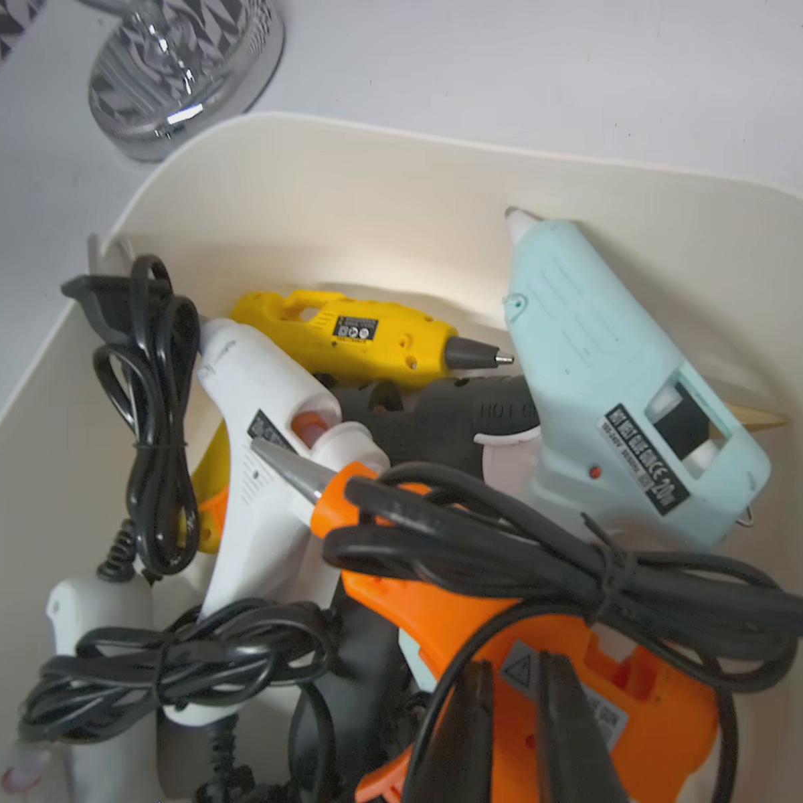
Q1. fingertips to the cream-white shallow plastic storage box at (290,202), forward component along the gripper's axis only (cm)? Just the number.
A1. 13.7

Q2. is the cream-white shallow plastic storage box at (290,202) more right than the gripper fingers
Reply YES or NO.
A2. NO

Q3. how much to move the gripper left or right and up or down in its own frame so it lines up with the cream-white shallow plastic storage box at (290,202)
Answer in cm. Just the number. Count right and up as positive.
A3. [-7.7, 7.7]

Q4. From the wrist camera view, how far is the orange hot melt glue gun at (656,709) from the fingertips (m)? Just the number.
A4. 0.038

